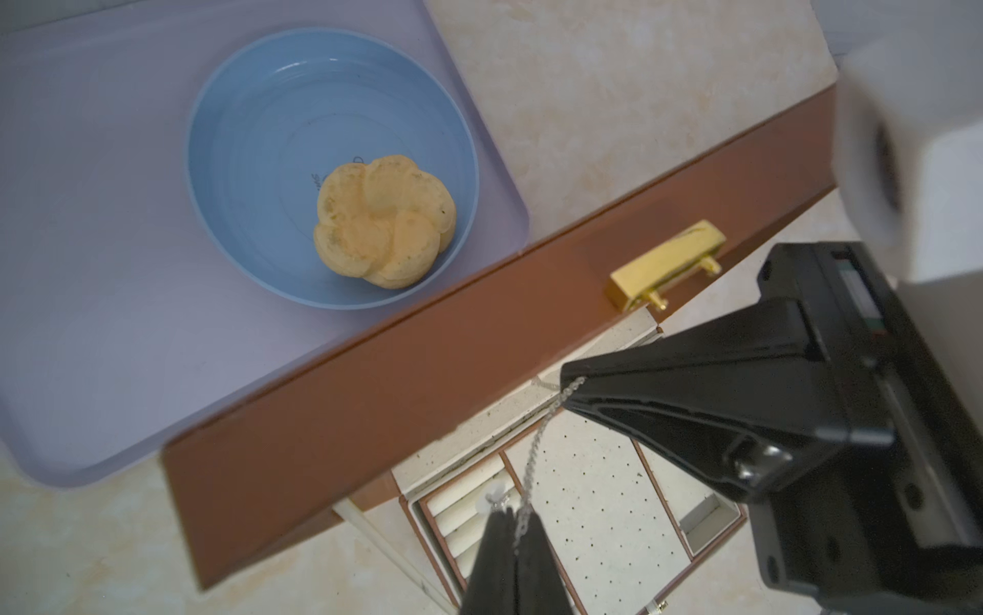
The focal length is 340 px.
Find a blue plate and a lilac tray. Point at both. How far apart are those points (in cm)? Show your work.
Blue plate: at (319, 99), depth ≈ 26.7 cm
Lilac tray: at (141, 334), depth ≈ 23.4 cm
Gap across the image ≈ 19.9 cm
Depth gap = 26.7 − 23.4 = 3.3 cm
Distance = √(gap across the image² + depth gap²) = √(19.9² + 3.3²) = 20.2 cm
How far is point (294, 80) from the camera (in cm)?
26.0
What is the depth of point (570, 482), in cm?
24.0
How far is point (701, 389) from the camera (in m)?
0.106
